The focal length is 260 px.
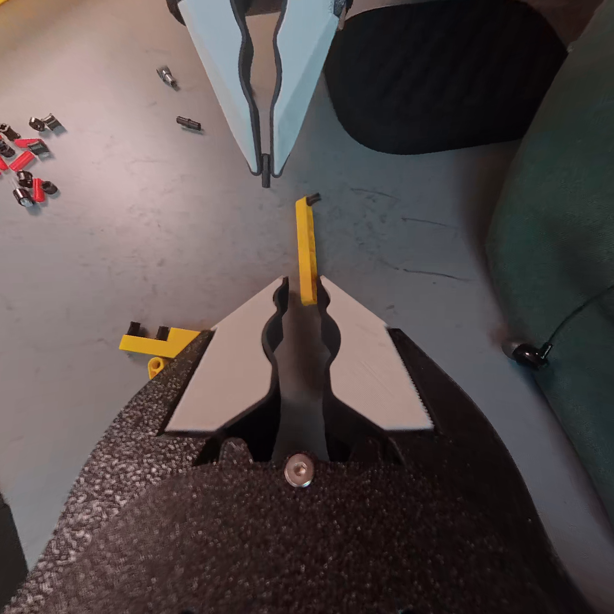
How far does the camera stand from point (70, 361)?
0.468 feet

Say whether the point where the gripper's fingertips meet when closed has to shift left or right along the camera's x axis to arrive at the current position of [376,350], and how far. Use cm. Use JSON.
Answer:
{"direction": "right", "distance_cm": 2.4}

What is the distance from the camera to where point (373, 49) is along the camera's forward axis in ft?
0.614

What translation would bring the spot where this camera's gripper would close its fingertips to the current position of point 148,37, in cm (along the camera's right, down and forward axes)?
(-12.8, -20.3, 5.5)

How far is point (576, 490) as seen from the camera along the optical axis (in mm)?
135

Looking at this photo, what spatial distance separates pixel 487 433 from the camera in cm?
6.3

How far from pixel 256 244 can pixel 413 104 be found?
0.470ft

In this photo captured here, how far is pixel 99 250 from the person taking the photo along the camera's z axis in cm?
16.0

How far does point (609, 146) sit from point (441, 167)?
0.303ft

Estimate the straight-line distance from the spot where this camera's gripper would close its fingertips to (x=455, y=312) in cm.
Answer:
9.3

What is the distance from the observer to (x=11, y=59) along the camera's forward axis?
7.72 inches

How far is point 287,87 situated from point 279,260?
0.084m

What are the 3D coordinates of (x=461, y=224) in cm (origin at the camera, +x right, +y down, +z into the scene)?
(10.5, -5.6, 17.5)

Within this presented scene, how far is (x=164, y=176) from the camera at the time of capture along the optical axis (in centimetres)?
17.6

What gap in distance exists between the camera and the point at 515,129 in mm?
185

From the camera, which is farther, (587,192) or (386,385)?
(587,192)

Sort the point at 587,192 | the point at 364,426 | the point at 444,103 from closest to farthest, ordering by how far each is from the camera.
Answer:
the point at 364,426
the point at 587,192
the point at 444,103

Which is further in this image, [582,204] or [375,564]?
[582,204]

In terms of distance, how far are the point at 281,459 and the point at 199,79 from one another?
0.894ft

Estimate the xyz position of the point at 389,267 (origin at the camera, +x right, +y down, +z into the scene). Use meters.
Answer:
(0.053, -0.025, 0.165)

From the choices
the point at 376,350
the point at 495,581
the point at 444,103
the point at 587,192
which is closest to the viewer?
the point at 495,581

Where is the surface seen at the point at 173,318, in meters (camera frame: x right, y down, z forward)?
(-0.078, 0.007, 0.151)

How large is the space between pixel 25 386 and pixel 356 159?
24.4 cm

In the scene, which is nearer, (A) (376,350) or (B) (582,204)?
(A) (376,350)

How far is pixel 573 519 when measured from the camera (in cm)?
13.2

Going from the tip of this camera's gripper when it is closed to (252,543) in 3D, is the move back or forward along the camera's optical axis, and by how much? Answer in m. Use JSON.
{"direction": "back", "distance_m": 0.110}

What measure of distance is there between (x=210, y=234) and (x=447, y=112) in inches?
7.03
